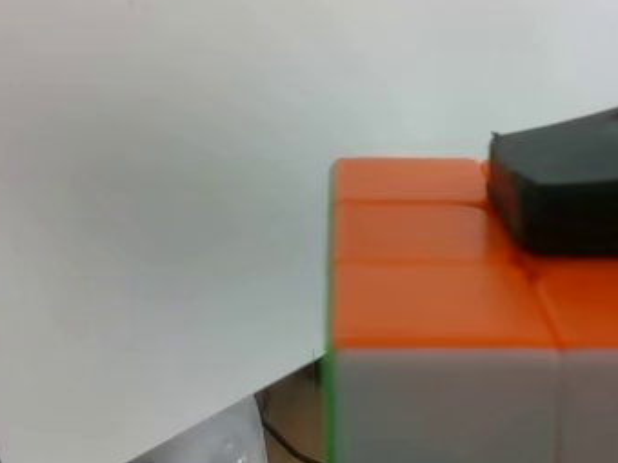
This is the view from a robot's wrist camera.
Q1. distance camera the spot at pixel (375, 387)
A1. 8.2 cm.

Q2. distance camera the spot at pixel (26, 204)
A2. 35.4 cm.

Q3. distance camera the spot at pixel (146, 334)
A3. 39.6 cm.

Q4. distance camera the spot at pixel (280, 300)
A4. 44.1 cm.

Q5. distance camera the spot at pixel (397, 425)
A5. 8.3 cm.

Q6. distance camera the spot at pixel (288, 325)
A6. 44.7 cm.

